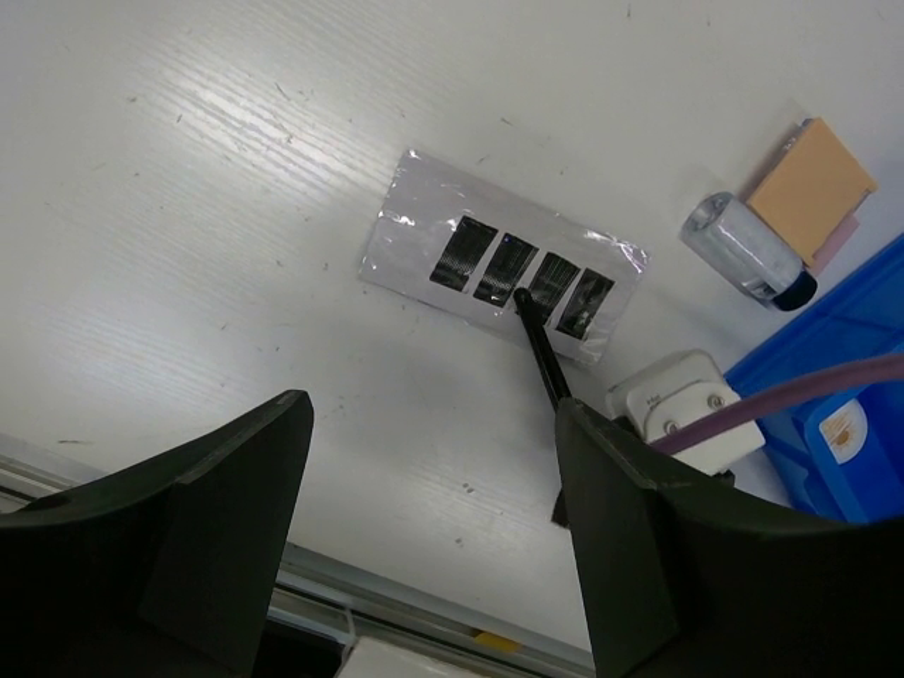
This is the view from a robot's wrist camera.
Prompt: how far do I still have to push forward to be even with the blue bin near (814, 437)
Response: 7.9 cm

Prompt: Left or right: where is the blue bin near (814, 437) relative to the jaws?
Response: right

